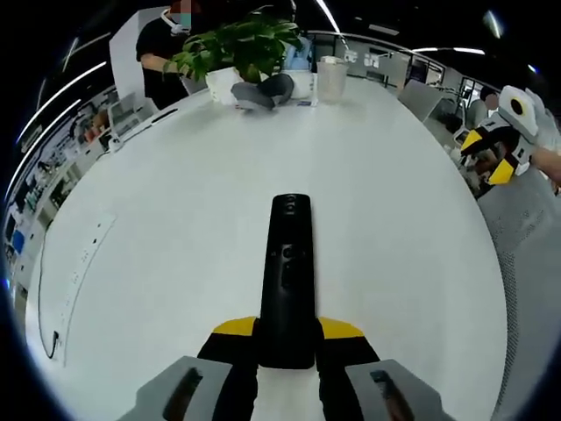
the long black remote z-depth - 10.1 cm
the long black remote physical width - 3.3 cm
